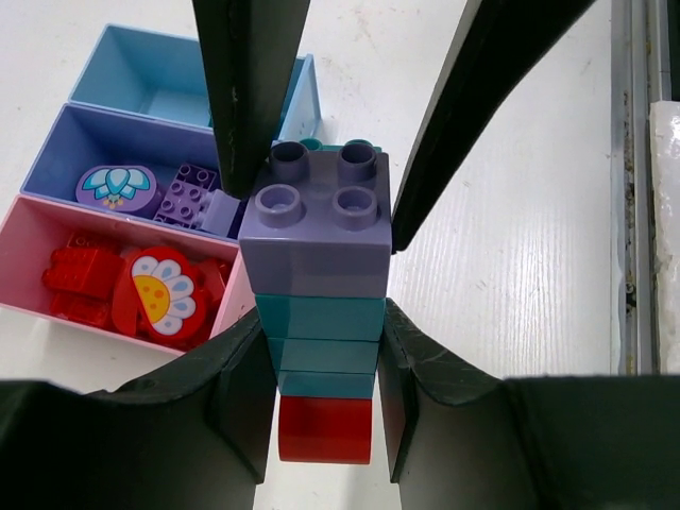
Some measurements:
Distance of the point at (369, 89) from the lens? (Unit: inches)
About 14.7 inches.
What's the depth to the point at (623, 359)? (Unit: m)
Its depth is about 0.298 meters.
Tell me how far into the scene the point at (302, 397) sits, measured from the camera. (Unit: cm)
14.2 centimeters.
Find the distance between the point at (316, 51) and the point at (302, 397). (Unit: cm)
They're about 34.8 centimeters apart.
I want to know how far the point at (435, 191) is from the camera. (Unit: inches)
Depth: 3.1 inches.
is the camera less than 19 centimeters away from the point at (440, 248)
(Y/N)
N.
